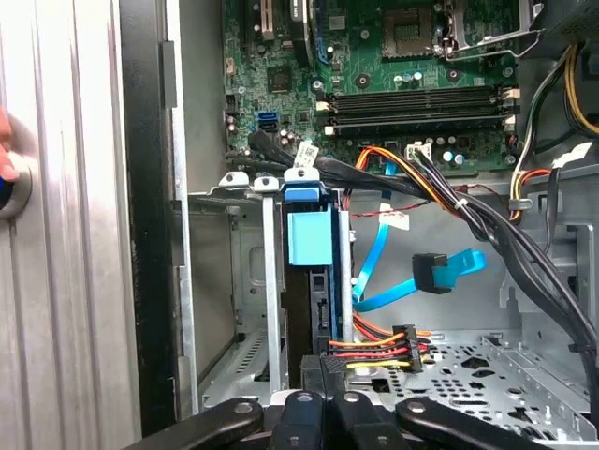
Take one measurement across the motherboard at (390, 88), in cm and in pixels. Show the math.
True size ≈ 24.1 cm
Endpoints: (225, 88), (516, 88)
Size in pixels = 516 - 225 = 291 px
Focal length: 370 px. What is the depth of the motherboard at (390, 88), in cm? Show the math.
Distance = focal length × true size / size in pixels = 370 × 24.1 / 291 = 30.6 cm
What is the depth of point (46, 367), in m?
0.375
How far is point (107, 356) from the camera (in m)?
0.368
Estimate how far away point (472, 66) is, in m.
0.305
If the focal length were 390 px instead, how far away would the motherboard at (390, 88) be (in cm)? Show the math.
Distance = focal length × true size / size in pixels = 390 × 24.1 / 291 = 32.3 cm
